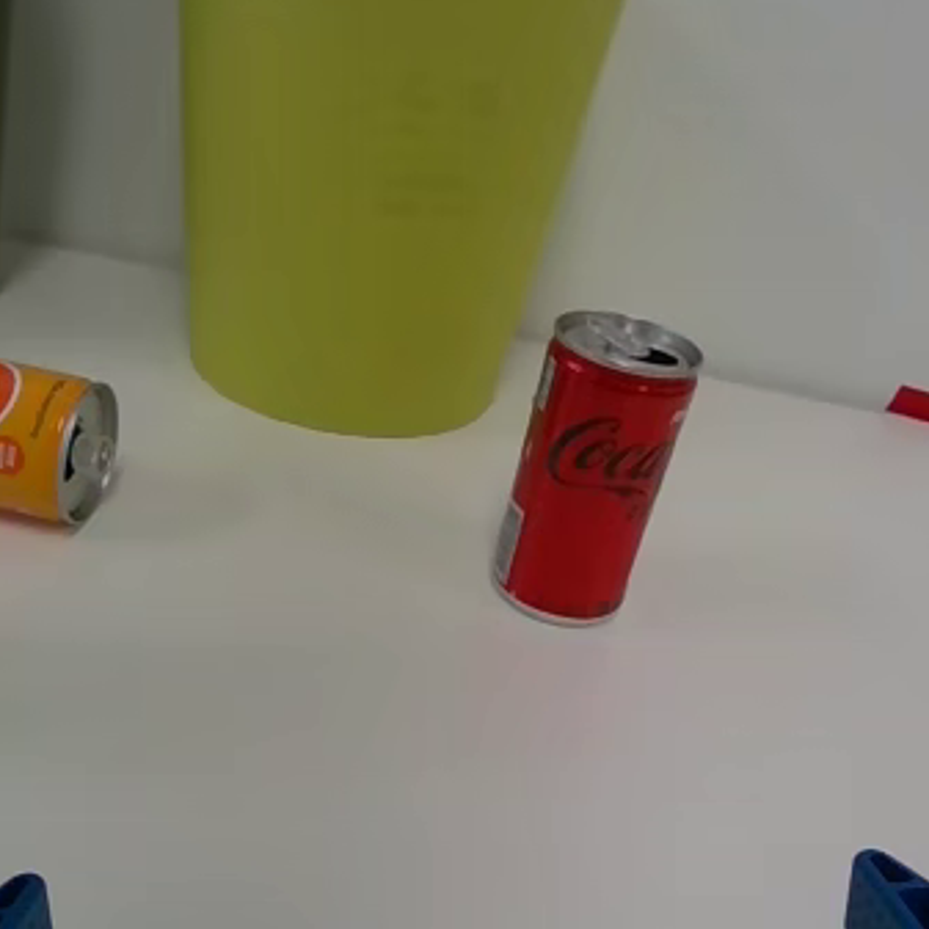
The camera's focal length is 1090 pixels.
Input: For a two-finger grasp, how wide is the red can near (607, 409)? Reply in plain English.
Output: About 48mm across.
